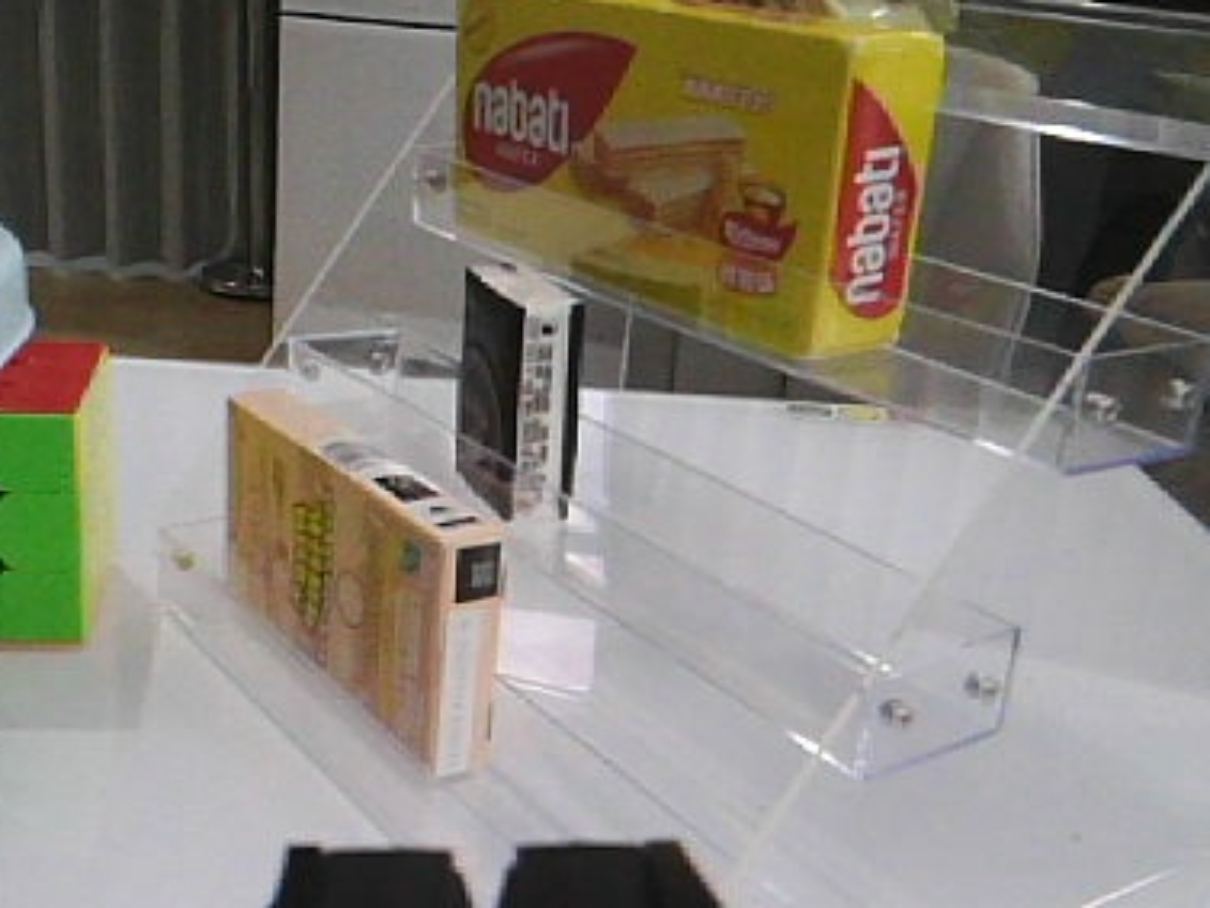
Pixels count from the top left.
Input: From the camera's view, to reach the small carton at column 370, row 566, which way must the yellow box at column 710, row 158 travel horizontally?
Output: Left.
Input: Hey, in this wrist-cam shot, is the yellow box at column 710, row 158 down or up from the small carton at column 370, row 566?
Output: Up.
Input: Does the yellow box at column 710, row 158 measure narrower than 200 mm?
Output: Yes.
